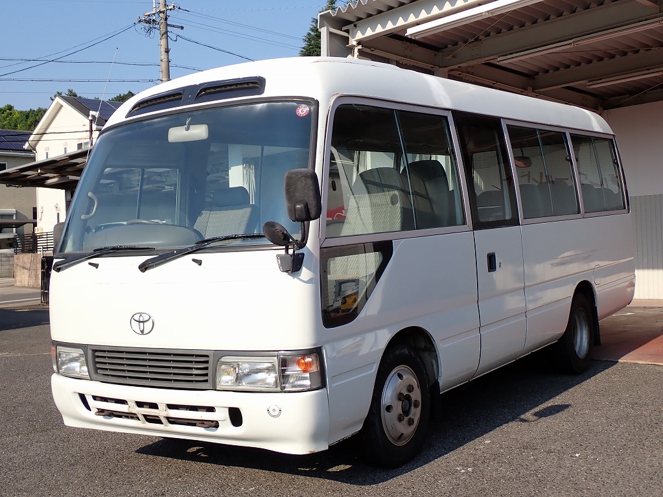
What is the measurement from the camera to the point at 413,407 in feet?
16.6

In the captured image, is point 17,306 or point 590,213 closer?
point 590,213

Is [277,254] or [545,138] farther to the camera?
[545,138]

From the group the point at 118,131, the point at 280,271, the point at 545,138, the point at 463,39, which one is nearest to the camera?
the point at 280,271

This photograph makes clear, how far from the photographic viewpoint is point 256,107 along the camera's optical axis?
15.3 feet

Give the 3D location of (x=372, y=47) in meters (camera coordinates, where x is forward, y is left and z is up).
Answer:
(11.71, -0.64, 3.16)

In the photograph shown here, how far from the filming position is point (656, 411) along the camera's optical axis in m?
6.21

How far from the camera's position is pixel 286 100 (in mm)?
4606

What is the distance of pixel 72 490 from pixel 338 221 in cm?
240

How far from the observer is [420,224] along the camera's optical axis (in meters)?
5.27

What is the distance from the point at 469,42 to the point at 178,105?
8.08 metres

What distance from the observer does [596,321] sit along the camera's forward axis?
322 inches

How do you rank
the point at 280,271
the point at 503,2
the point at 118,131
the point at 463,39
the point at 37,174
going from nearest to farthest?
the point at 280,271 → the point at 118,131 → the point at 503,2 → the point at 463,39 → the point at 37,174

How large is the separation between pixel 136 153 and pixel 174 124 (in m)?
0.35

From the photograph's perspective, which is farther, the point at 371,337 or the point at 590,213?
the point at 590,213

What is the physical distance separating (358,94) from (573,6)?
23.5 ft

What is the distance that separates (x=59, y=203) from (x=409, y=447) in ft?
128

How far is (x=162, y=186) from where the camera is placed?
4879 millimetres

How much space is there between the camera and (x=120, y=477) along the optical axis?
495 cm

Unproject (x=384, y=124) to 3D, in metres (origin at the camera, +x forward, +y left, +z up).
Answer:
(5.13, -0.37, 0.86)

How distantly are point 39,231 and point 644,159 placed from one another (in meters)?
36.8

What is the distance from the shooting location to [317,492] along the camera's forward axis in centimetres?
455

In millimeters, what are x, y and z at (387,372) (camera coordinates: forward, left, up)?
(4848, -362, -805)
